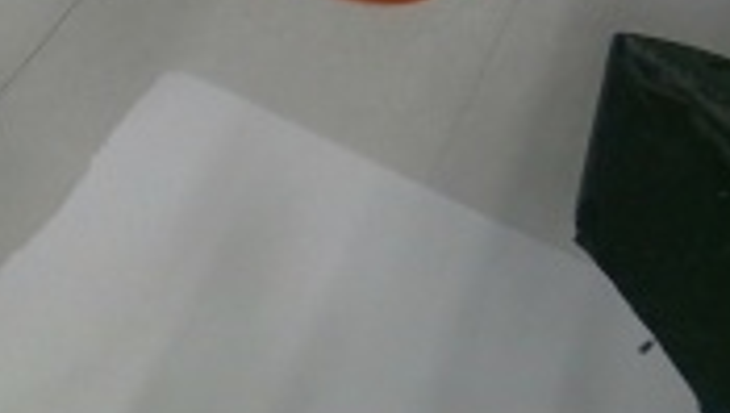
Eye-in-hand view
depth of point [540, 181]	20.8 centimeters
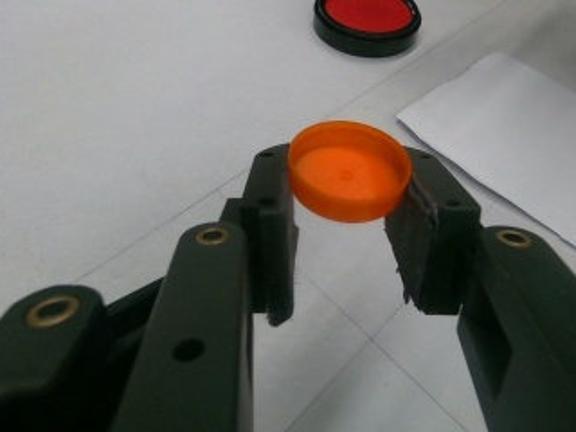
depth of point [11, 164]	18.5 centimeters
